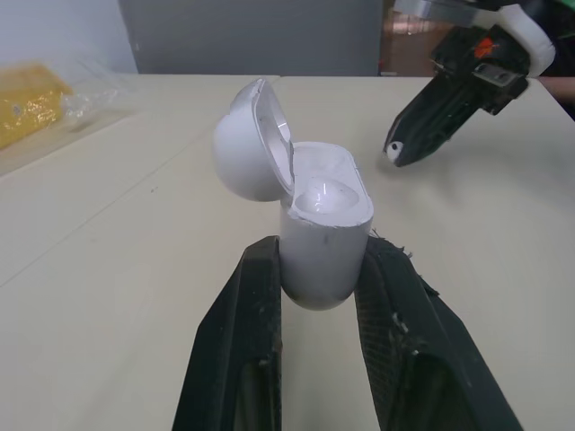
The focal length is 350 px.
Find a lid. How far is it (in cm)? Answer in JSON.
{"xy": [252, 150], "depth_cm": 7.0}
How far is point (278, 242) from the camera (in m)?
0.088
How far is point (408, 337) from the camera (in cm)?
6.0
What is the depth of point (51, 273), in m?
0.226
